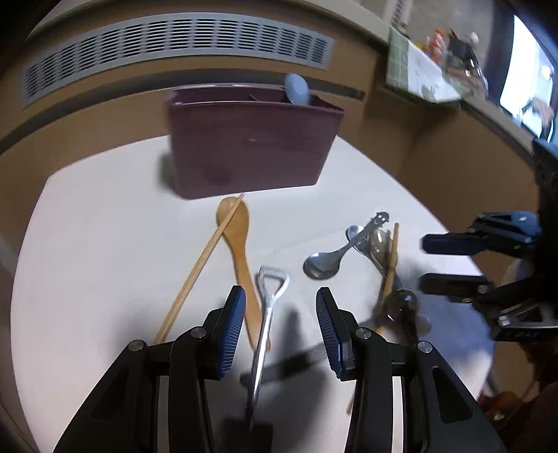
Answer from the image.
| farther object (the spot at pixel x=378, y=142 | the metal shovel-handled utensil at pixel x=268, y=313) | spot at pixel x=378, y=142 |
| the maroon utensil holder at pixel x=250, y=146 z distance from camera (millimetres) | 190 |
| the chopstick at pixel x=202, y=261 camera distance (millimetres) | 163 |
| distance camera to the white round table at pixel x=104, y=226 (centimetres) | 16.3 |
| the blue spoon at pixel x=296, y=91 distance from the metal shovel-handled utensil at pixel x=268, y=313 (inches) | 9.6 |
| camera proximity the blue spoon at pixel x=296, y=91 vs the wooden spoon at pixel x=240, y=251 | wooden spoon |
